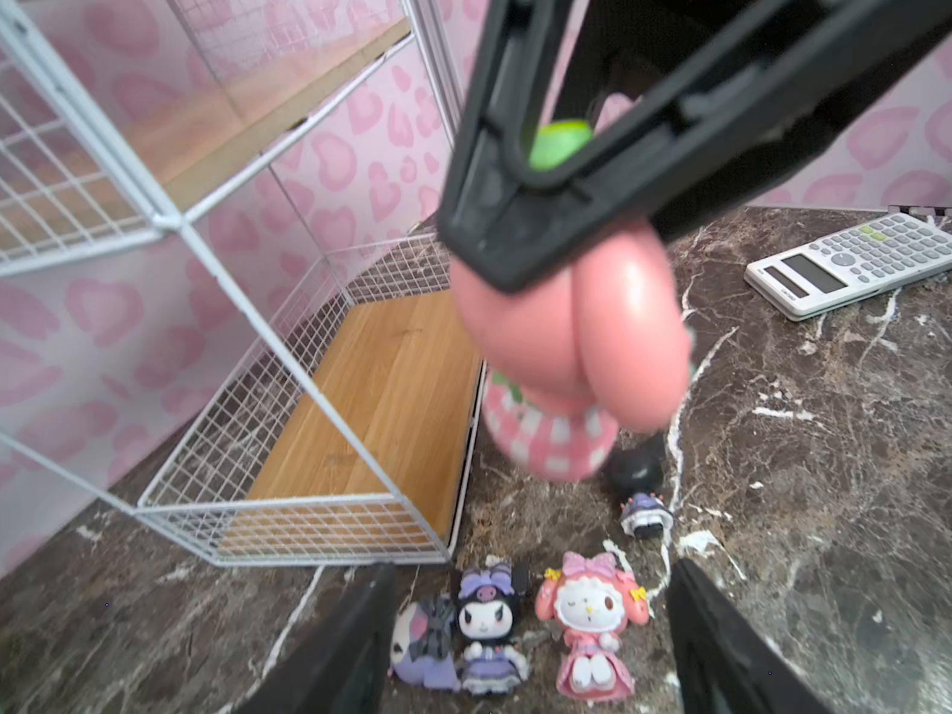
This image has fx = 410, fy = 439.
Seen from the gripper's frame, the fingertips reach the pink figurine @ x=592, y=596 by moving 1.3 in to the right, 4.6 in down and 2.9 in forward.
